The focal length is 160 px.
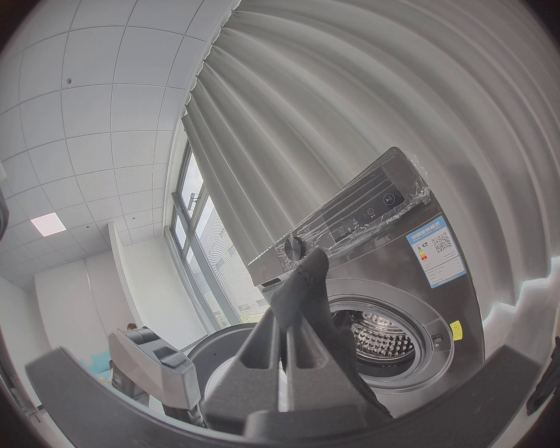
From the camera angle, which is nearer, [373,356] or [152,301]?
[373,356]

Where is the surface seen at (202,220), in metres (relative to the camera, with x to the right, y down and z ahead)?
(-1.220, -0.060, 2.408)

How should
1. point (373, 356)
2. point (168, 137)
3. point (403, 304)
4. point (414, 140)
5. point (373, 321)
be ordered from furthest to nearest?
point (168, 137) → point (373, 321) → point (414, 140) → point (373, 356) → point (403, 304)

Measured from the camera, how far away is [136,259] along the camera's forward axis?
116.64 inches

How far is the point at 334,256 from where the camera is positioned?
31.8cm

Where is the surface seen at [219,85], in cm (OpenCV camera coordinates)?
(-54.5, -122.4, 110.1)

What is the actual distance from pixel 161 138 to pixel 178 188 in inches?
45.06

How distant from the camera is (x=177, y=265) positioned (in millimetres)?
3339

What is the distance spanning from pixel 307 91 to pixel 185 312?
417.4 cm

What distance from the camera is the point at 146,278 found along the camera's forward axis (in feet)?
9.511

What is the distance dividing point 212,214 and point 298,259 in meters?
2.043

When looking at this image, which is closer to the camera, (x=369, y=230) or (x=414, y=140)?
(x=369, y=230)

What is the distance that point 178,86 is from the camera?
129.7 cm

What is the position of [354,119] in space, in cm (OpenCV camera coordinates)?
(31.9, -44.9, 57.7)

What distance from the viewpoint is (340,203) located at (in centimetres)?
29.0

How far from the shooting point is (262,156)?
37.97 inches

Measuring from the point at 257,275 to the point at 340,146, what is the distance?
0.645m

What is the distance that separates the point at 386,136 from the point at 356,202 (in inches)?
18.02

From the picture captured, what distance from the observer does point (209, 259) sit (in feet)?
8.331

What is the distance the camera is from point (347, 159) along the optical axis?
0.652 metres

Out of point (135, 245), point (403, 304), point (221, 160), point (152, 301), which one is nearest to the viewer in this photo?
point (403, 304)

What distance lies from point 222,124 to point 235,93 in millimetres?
279

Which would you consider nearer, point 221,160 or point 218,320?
point 221,160
